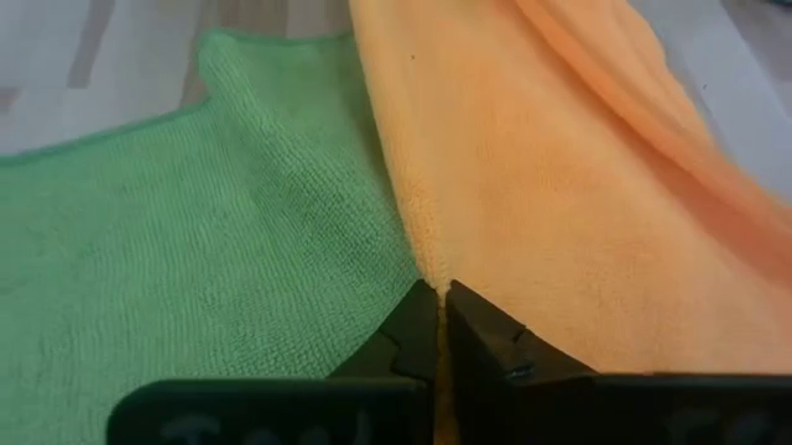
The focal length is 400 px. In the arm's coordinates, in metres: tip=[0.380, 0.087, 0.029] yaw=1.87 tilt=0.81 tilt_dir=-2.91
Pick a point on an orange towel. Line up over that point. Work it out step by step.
Orange towel: at (578, 205)
Going straight down, the gripper lands at: (422, 316)
Gap right in the image ≈ 0.060 m
Gap up in the image ≈ 0.042 m
Image right, in the arm's axes = (cos(yaw), sin(yaw)) = (cos(1.87), sin(1.87)) = (-0.295, 0.956)
Image up, in the arm's axes = (-sin(yaw), cos(yaw)) = (-0.956, -0.295)
Move = gap right × image right + gap up × image up = 0.060 × (-0.295, 0.956) + 0.042 × (-0.956, -0.295) = (-0.058, 0.045) m
Target = tip + move = (0.380, 0.087) + (-0.058, 0.045) = (0.322, 0.132) m
Distance to move = √((-0.058)² + 0.045²) = 0.073 m
Lined up before moving (within 0.02 m)? 0.073 ≥ 0.02, so no
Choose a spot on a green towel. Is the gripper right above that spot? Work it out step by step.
Green towel: at (207, 260)
Going straight down, the gripper lands at: (422, 316)
Gap right in the image ≈ -0.078 m
Gap up in the image ≈ 0.020 m
Image right, in the arm's axes = (cos(yaw), sin(yaw)) = (cos(1.87), sin(1.87)) = (-0.295, 0.956)
Image up, in the arm's axes = (-sin(yaw), cos(yaw)) = (-0.956, -0.295)
Move = gap right × image right + gap up × image up = -0.078 × (-0.295, 0.956) + 0.020 × (-0.956, -0.295) = (0.004, -0.080) m
Target = tip + move = (0.380, 0.087) + (0.004, -0.080) = (0.384, 0.007) m
Distance to move = √(0.004² + (-0.080)²) = 0.080 m
Lined up (within 0.02 m)? 0.080 ≥ 0.02, so no
